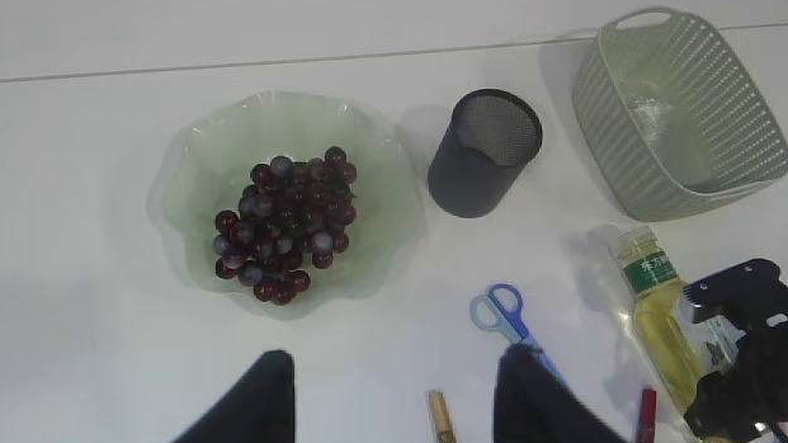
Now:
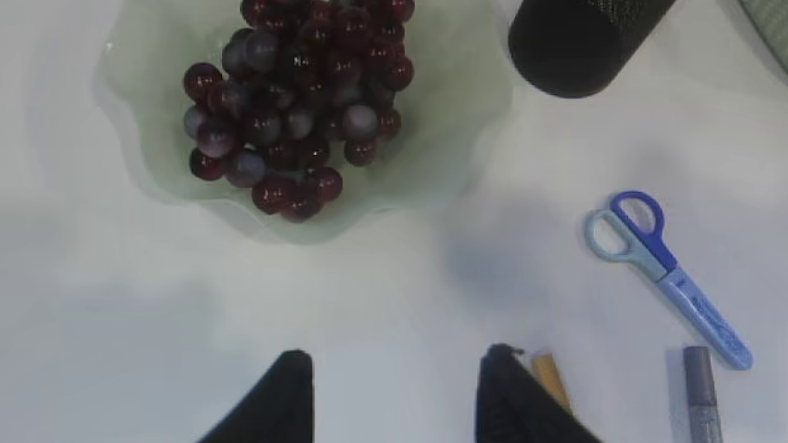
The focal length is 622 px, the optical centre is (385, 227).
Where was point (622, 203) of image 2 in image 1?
[496, 292]
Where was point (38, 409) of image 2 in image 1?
[111, 423]
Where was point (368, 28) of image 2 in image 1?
[327, 194]
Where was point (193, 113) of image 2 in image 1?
[219, 240]
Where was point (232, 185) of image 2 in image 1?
[241, 284]
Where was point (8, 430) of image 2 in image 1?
[92, 437]
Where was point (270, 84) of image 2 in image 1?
[267, 224]
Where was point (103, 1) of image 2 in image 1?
[153, 148]
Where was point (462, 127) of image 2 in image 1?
[389, 244]
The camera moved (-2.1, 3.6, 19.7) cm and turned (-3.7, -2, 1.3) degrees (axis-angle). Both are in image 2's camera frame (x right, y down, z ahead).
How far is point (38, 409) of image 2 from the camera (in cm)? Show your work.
In image 1: (111, 423)
Lens distortion: small
Without the rotation = (111, 423) rotated by (3.7, 2, -1.3) degrees = (145, 383)
Disparity in x = 145 − 38 = 107 px
Pixels from centre = 145 − 385 = -240 px
Depth = (focal length × move right − pixels from centre × move ahead) / disparity = (622 × (-2.1) − (-240) × 19.7) / 107 = (-1306.2 − (-4728)) / 107 = 3421.8 / 107 = 32.0 cm
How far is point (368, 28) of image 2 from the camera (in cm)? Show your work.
In image 1: (327, 194)
Lens distortion: small
Without the rotation = (327, 194) rotated by (3.7, 2, -1.3) degrees = (347, 155)
Disparity in y = 155 − 28 = 127 px
Pixels from centre = 155 − 227 = -72 px
Depth = (focal length × move down − pixels from centre × move ahead) / disparity = (622 × 3.6 − (-72) × 19.7) / 127 = (2239.2 − (-1418.4)) / 127 = 3657.6 / 127 = 28.8 cm
